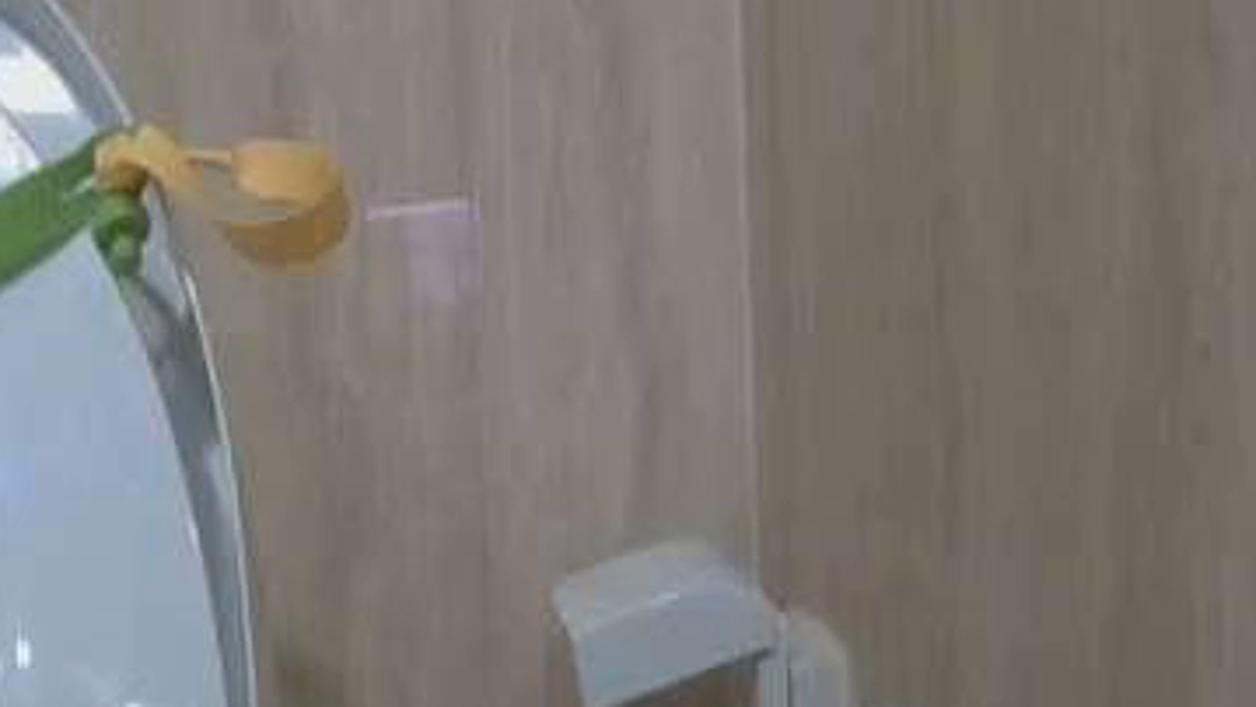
Actual length of the white box located at (701, 642), please. Answer: 113 millimeters
Which is nearer to the camera, would you say: the white box located at (701, 642) or the strap located at (5, 239)? Answer: The strap
open gripper how much for the white box located at (701, 642)? Answer: 80 millimeters
